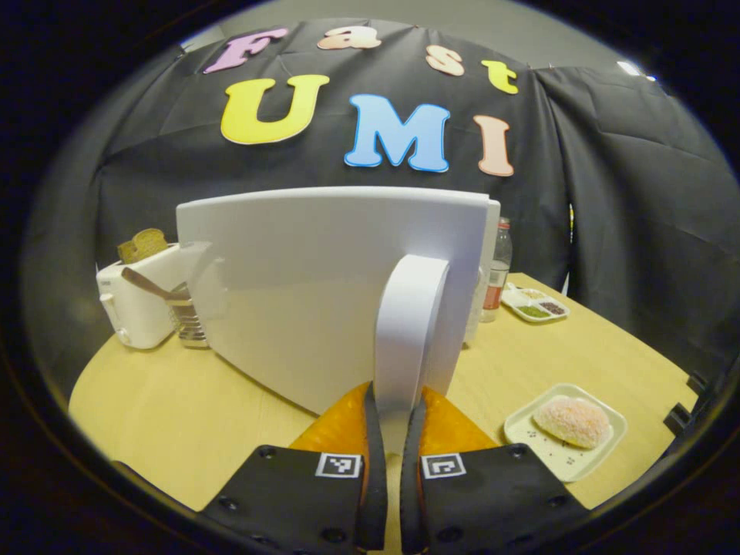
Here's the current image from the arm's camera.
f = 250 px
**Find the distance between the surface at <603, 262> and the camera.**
Somewhere near 63.6 cm.

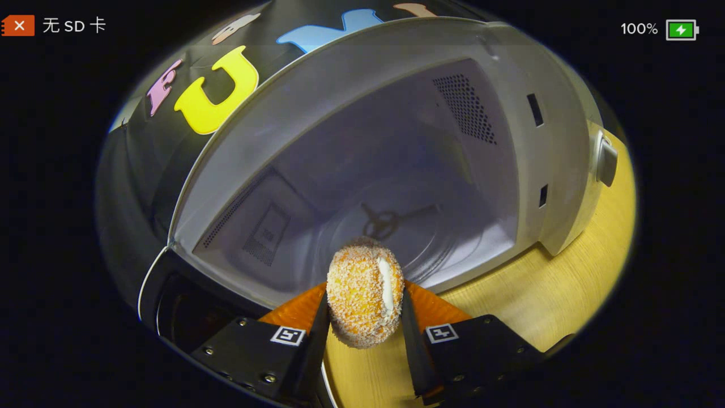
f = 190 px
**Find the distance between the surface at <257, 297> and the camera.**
Somewhere near 14.8 cm.

